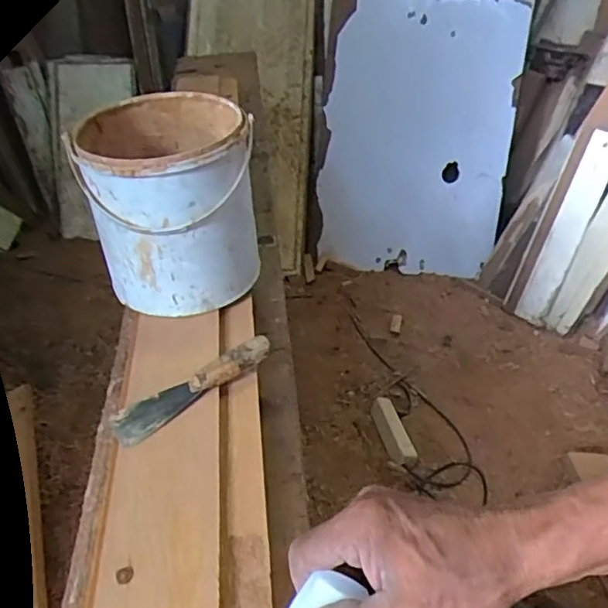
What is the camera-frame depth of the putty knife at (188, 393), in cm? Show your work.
Opposite edges: (114, 435), (270, 344)
Physical span across the line of sight ≈ 17.1 cm
Span in the image = sqrt((270 - 114)^2 + (435 - 344)^2) = 181 px
Focal length ≈ 620 px
Depth = focal length * physical span / span in the image = 620 * 17.1 / 181 = 58.6 cm
